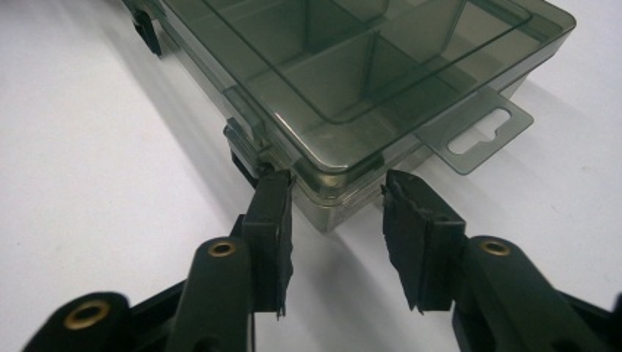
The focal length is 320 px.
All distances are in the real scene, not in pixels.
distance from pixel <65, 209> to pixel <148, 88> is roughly 7.4 centimeters
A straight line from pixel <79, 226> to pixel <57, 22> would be 15.4 centimeters long.
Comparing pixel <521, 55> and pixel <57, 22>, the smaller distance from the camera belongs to pixel <521, 55>.
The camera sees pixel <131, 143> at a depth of 15.3 centimeters.
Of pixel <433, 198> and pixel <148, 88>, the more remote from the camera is pixel <148, 88>.
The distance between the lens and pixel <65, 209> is 13.5 centimeters.
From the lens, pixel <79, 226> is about 13.1 centimeters away.
